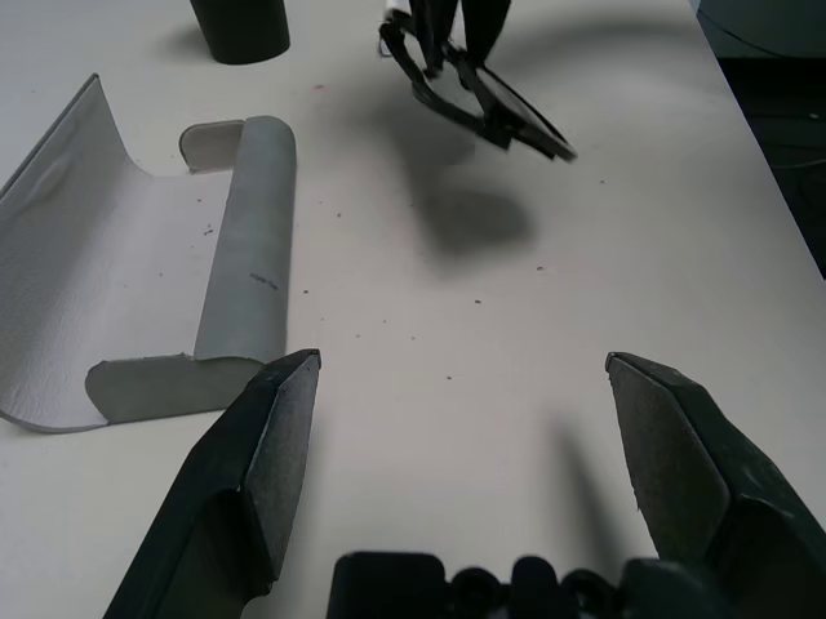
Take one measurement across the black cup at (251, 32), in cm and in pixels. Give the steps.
True size ≈ 5.9 cm
Opposite edges: (203, 32), (288, 32)
Apparent size = 288 − 203 = 85 px
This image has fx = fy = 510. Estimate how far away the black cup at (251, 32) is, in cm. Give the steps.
Distance from the camera = focal length × true size ÷ apparent size = 510 × 5.9 ÷ 85 = 35.4 cm
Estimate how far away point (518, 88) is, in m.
0.301
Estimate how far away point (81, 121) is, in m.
0.204
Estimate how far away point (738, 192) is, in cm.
21.7
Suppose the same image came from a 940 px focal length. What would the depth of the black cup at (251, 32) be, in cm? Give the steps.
Distance from the camera = focal length × true size ÷ apparent size = 940 × 5.9 ÷ 85 = 65.2 cm
